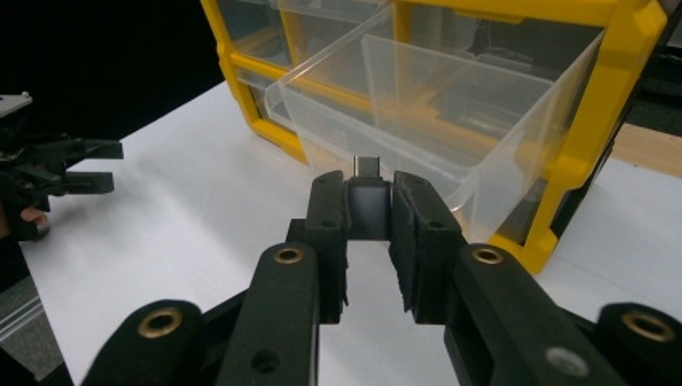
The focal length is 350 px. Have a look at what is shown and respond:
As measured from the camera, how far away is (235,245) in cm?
36.6

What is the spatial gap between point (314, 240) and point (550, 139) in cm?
15.9

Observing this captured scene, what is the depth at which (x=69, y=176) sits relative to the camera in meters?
0.349

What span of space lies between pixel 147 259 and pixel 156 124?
0.910ft

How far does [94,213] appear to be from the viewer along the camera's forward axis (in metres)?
0.436

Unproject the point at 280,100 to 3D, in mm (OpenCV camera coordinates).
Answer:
(-32, -50, 189)

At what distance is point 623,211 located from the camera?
12.53 inches

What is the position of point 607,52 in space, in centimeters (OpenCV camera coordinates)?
(11.9, -6.3, 15.4)

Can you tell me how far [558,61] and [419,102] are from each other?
7.8 cm

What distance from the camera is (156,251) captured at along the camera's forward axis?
0.376 metres

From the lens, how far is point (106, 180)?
36.2 cm

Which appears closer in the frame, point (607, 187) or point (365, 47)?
point (365, 47)

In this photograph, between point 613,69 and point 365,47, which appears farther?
point 365,47

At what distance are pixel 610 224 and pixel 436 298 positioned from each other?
1.051ft

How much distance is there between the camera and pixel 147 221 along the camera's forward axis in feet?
1.349

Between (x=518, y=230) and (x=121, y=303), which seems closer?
(x=518, y=230)

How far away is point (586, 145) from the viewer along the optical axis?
0.187m

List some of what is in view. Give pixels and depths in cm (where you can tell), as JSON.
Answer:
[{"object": "small grey adapter", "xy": [367, 200]}, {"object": "open drawer", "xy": [419, 121], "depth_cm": 22.6}]
